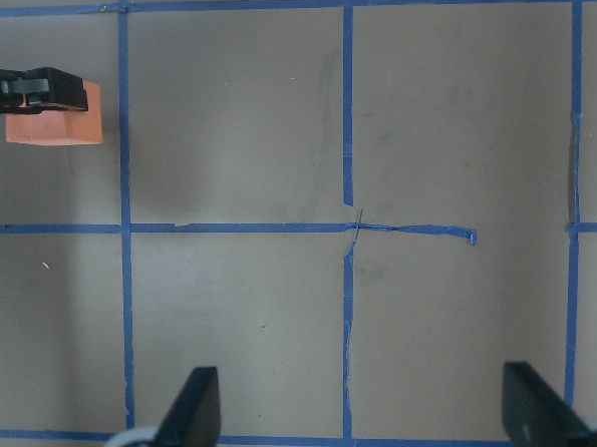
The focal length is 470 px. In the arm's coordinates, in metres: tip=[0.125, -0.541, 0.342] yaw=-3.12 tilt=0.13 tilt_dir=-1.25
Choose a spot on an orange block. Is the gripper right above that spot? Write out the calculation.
Orange block: at (50, 128)
Spot straight below the gripper: (349, 266)
Error right in the picture ≈ -0.282 m
Error up in the picture ≈ 0.144 m
Picture right, in the arm's axes = (cos(yaw), sin(yaw)) = (cos(-3.12), sin(-3.12)) = (-1.000, -0.022)
Picture up, in the arm's axes = (-sin(yaw), cos(yaw)) = (0.022, -1.000)
Move = error right * picture right + error up * picture up = -0.282 * (-1.000, -0.022) + 0.144 * (0.022, -1.000) = (0.285, -0.138) m
Target = tip + move = (0.125, -0.541) + (0.285, -0.138) = (0.410, -0.679) m
Distance to move = sqrt(0.285^2 + (-0.138)^2) = 0.317 m
Lined up (within 0.02 m)? 0.317 >= 0.02, so no
